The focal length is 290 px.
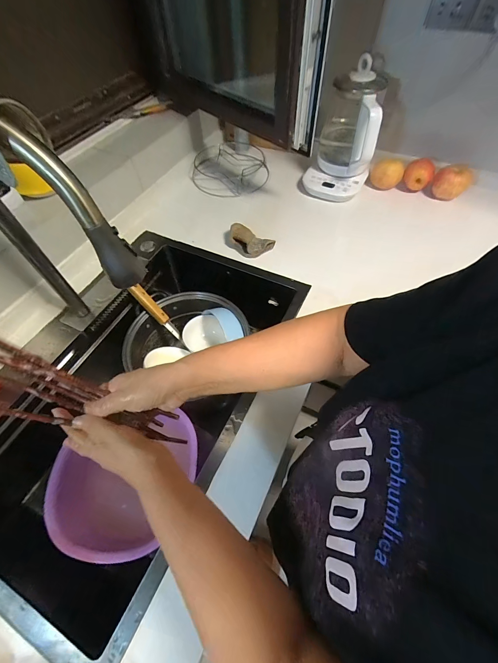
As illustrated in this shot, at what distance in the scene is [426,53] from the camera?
0.718 m

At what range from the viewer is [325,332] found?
1.063 feet

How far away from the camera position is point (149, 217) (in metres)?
0.765

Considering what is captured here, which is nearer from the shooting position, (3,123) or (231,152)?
(3,123)

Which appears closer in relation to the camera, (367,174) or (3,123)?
(3,123)

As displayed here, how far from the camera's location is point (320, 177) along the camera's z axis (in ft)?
2.691

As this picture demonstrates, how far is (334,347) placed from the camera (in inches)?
12.71

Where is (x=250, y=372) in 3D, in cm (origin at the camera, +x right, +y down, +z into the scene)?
(0.2, 4.6, 32.4)

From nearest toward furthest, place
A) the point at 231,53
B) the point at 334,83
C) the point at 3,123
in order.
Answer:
the point at 3,123 < the point at 334,83 < the point at 231,53

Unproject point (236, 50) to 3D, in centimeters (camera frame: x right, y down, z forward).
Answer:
(-3.4, -76.6, 78.4)

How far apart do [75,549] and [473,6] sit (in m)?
1.408

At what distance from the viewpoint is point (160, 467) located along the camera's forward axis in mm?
296

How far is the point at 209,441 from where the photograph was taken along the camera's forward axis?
65.8 cm

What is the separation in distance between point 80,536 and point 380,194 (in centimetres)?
106.3

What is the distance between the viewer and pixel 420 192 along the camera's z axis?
826 millimetres

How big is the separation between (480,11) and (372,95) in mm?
358

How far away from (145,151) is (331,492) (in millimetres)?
871

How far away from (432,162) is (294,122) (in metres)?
0.469

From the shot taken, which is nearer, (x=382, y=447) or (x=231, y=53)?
(x=382, y=447)

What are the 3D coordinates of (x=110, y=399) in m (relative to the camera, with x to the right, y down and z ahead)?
(-0.153, 0.075, 0.318)

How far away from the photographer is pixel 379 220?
2.758 ft

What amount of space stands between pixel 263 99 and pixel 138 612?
1163 mm

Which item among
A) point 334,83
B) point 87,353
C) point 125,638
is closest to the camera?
point 125,638
